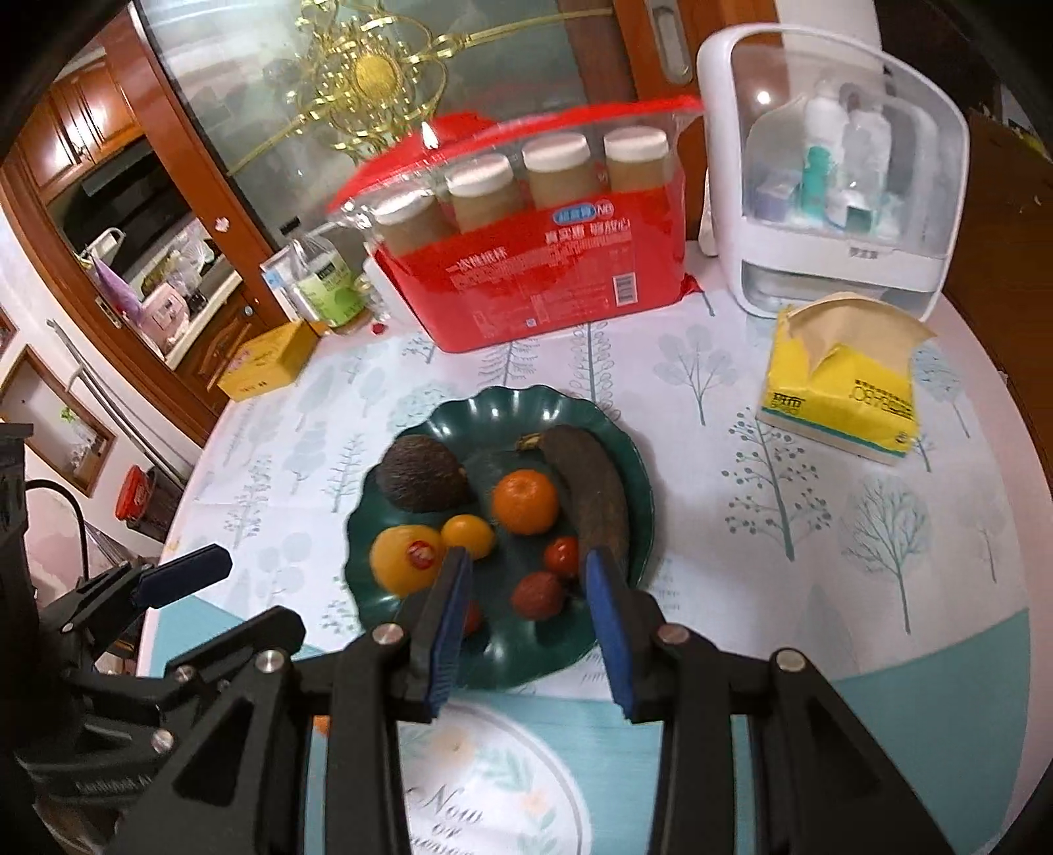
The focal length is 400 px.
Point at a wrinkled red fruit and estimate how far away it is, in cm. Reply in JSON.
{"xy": [539, 598], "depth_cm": 22.8}
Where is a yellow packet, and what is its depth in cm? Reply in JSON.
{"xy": [839, 387], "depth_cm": 21.9}
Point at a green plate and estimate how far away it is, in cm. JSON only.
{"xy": [513, 651], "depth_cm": 23.6}
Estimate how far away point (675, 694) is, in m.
0.062
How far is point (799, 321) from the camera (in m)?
0.229
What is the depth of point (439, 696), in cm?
7.0
